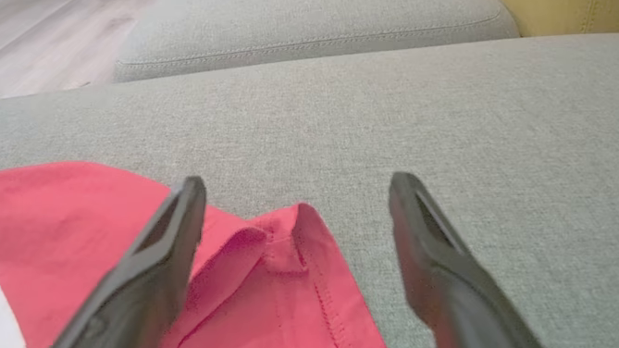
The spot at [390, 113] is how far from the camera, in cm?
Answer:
I'd estimate 30.1 cm.
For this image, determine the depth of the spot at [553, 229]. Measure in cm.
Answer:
Maybe 20.9 cm.
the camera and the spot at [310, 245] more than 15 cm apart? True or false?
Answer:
True
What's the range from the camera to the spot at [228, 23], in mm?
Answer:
Approximately 592 mm.
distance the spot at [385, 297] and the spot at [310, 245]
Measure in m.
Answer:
My estimate is 0.037 m.
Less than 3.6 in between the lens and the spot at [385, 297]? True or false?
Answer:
False
